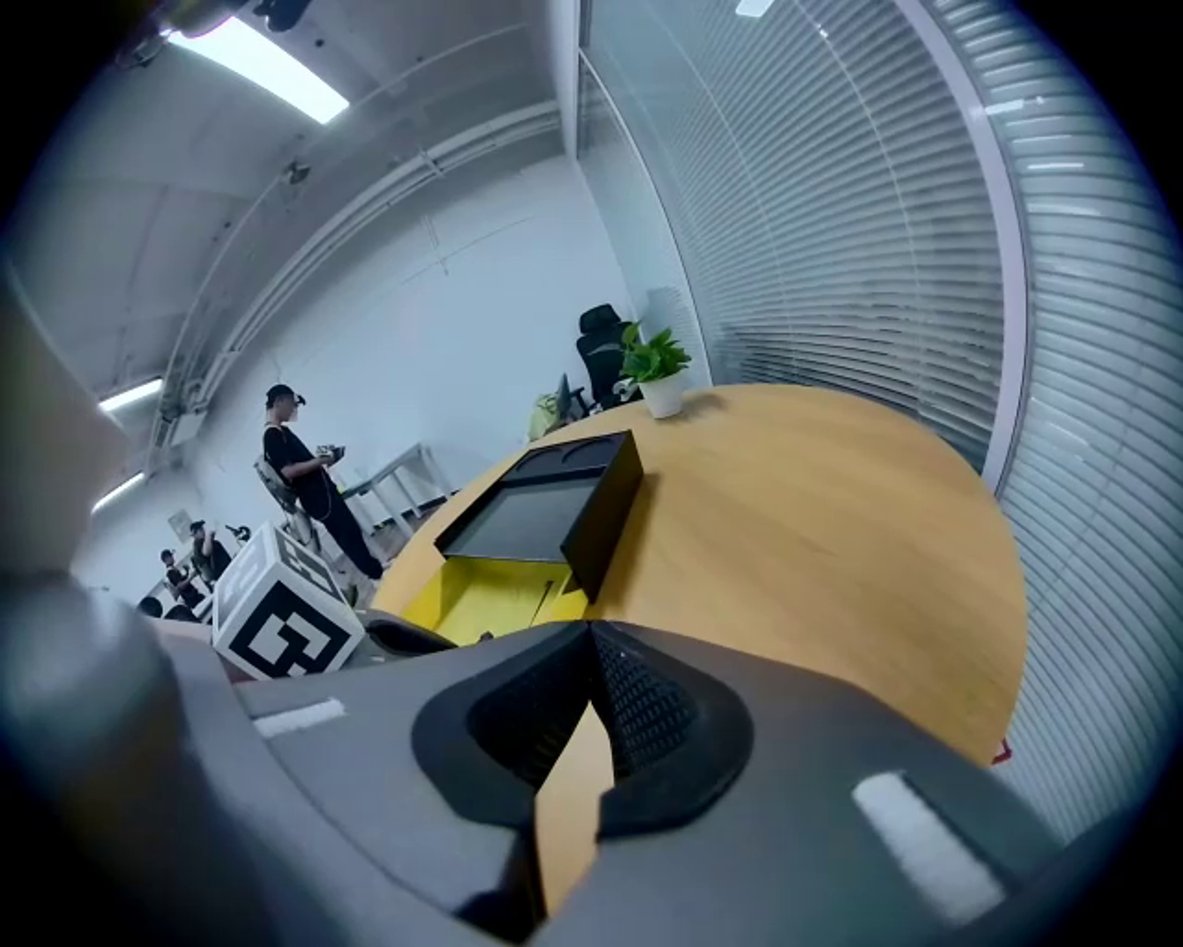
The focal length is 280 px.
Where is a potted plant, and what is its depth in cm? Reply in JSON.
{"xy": [655, 363], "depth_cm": 58.0}
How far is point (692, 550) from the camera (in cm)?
28.1
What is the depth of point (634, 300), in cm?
188.2
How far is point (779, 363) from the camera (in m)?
0.699
